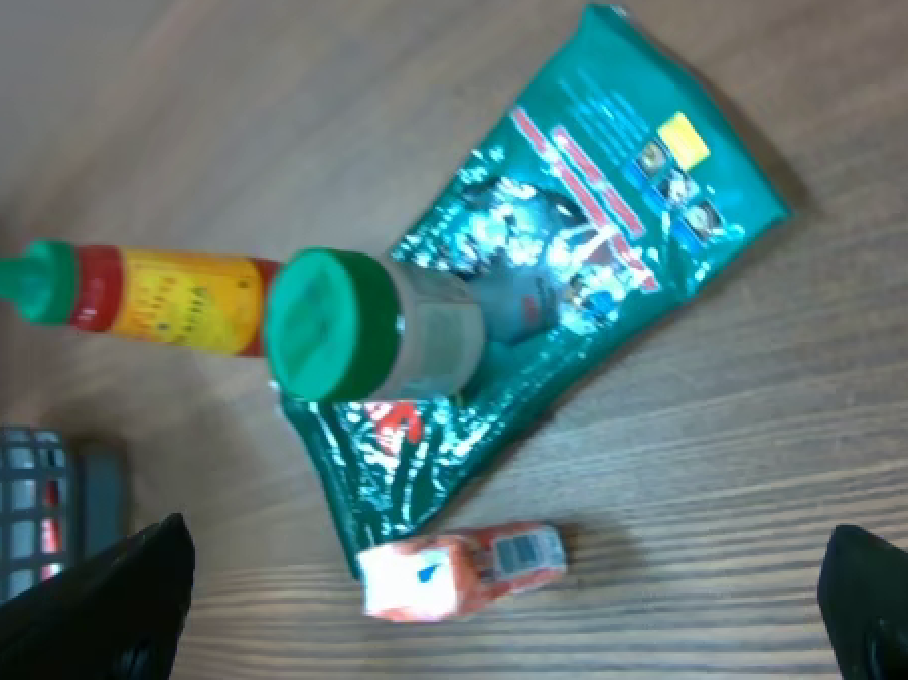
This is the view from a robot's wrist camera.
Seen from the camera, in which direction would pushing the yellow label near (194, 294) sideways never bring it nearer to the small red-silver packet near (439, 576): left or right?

left

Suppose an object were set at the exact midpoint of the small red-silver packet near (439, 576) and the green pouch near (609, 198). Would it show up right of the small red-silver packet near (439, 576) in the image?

yes

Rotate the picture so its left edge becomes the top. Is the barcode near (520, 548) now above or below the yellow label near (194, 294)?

below

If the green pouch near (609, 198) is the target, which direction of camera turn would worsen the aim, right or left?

left

